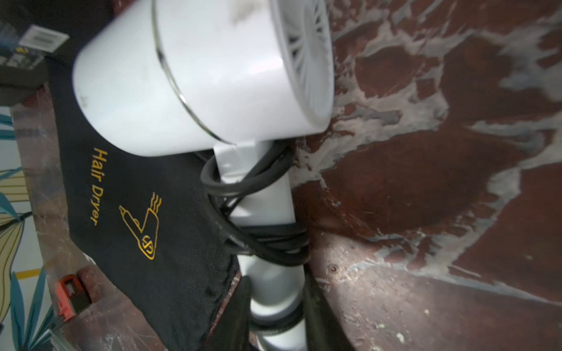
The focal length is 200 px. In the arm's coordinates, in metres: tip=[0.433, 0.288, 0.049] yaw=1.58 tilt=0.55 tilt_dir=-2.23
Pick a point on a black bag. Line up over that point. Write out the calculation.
Black bag: at (139, 223)
Spot straight below the gripper: (277, 285)
Error right in the image ≈ -0.174 m
Error up in the image ≈ -0.013 m, ignoring height (the point only appears above the landing spot because of the viewpoint)
Image right, in the arm's axes = (cos(yaw), sin(yaw)) = (cos(1.58), sin(1.58)) = (-0.009, 1.000)
Image up, in the arm's axes = (-sin(yaw), cos(yaw)) = (-1.000, -0.009)
Move = error right * image right + error up * image up = -0.174 * (-0.009, 1.000) + (-0.013) * (-1.000, -0.009) = (0.015, -0.174) m
Goal = tip + move = (0.433, 0.288) + (0.015, -0.174) = (0.448, 0.114) m
Length of the move = sqrt(0.015^2 + (-0.174)^2) = 0.175 m
Lined up to begin with (within 0.02 m)? 0.175 >= 0.02, so no
